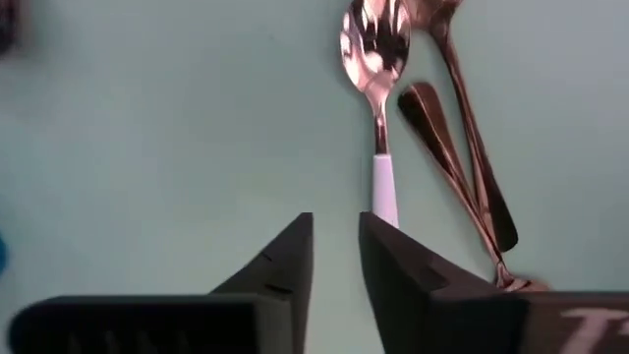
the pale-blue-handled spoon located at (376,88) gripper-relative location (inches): 0.7 to the right, 1.7 up, 2.2 forward
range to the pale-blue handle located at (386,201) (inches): 6.4
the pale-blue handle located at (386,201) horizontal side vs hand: right
